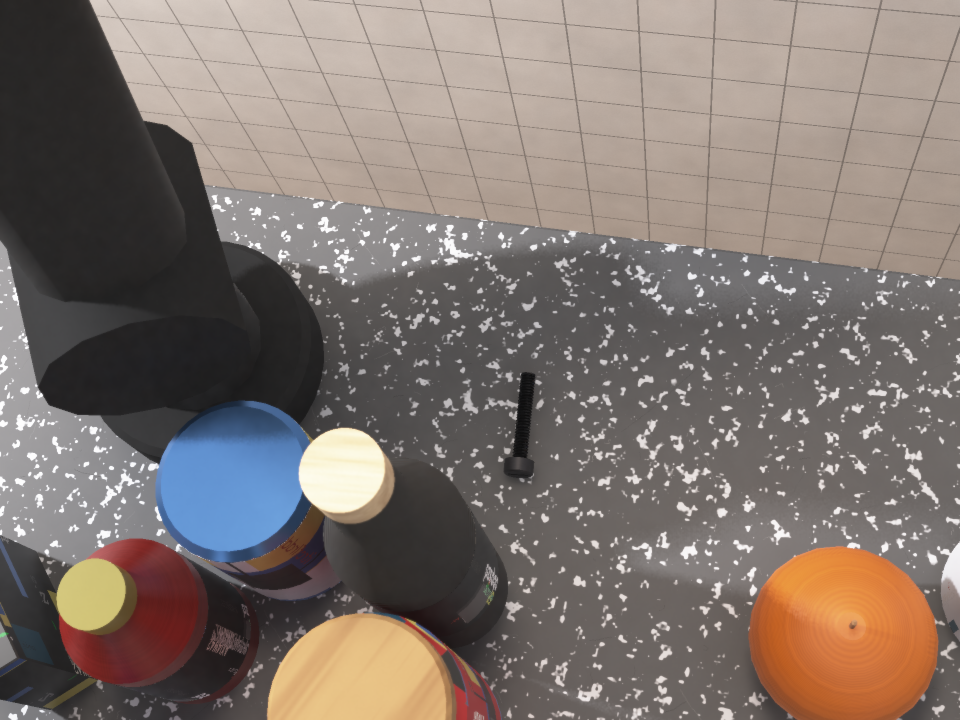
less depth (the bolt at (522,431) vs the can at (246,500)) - the can
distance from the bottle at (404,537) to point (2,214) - 19 cm
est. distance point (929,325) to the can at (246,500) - 35 cm
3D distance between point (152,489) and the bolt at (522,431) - 20 cm
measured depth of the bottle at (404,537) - 51 cm
